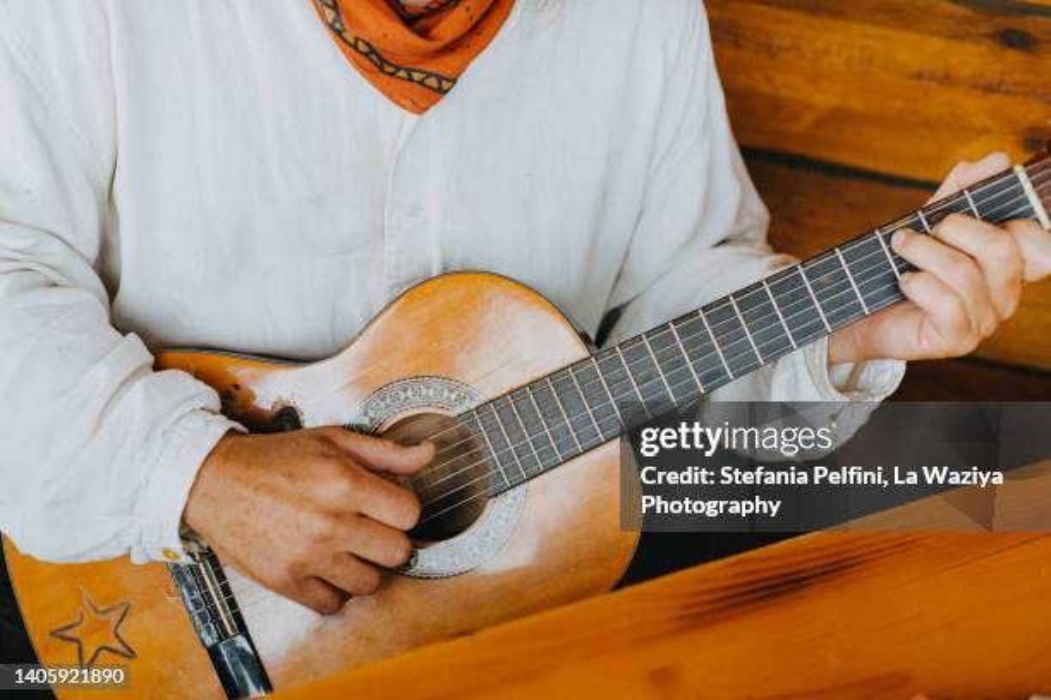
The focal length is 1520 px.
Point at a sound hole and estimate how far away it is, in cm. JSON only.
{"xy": [445, 476], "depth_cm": 106.4}
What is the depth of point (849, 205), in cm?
135.9
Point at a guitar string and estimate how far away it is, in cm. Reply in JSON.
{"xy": [237, 573], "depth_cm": 104.6}
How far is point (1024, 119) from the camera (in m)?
1.265
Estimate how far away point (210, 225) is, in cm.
107.2
